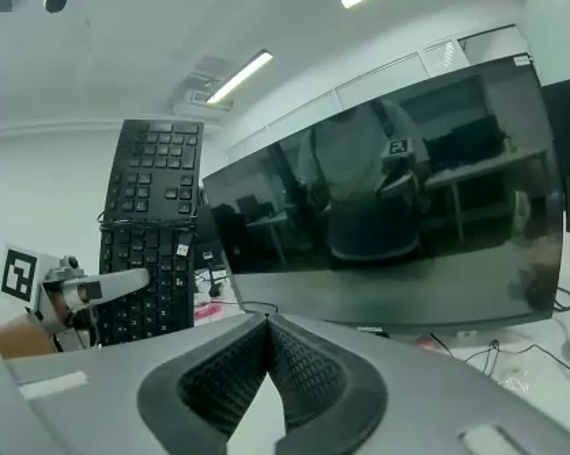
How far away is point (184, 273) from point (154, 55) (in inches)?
127.21

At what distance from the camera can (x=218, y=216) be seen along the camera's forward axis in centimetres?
46.3

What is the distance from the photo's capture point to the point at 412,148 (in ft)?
0.78

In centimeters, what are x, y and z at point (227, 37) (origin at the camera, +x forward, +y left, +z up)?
(209.1, 75.0, 261.8)

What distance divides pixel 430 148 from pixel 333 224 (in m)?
0.18

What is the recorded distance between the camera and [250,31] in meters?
2.12

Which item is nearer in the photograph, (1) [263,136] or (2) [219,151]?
(1) [263,136]

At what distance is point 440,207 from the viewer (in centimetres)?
24.1

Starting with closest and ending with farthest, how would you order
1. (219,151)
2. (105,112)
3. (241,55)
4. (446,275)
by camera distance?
(446,275) → (105,112) → (241,55) → (219,151)

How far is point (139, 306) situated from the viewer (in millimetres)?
218

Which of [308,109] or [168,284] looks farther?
[308,109]

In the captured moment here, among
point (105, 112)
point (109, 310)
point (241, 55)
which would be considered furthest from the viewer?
point (241, 55)

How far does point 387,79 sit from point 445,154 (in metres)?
2.85

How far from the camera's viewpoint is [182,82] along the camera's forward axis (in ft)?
8.49

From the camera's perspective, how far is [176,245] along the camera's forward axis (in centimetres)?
24.5

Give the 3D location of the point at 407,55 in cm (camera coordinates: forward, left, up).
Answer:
(189.5, -159.9, 212.9)

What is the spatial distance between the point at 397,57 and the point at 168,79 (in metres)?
3.31

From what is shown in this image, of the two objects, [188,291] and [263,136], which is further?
[263,136]

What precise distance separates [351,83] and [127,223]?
3.11 m

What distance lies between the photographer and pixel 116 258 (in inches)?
8.48

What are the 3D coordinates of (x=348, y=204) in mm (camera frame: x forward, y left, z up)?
(304, -97, 34)

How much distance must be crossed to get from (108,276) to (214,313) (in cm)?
66.3

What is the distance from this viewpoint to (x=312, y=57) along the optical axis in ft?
8.10
